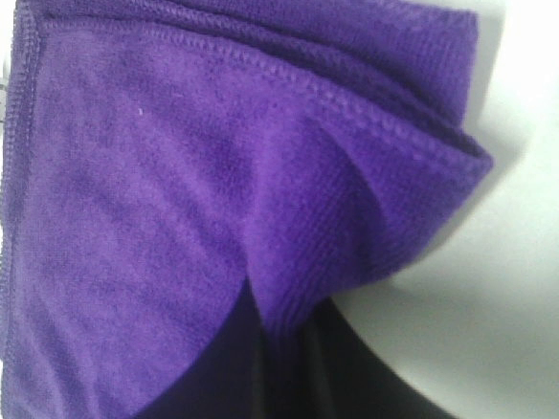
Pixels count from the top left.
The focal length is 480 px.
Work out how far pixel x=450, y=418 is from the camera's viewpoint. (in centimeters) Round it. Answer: 7 cm
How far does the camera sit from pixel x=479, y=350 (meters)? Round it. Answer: 0.10 m
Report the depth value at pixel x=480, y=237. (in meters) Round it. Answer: 0.10 m
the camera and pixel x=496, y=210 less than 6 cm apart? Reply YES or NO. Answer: NO
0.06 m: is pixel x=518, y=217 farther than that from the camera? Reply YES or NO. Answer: YES
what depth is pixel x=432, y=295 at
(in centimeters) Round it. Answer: 11 cm
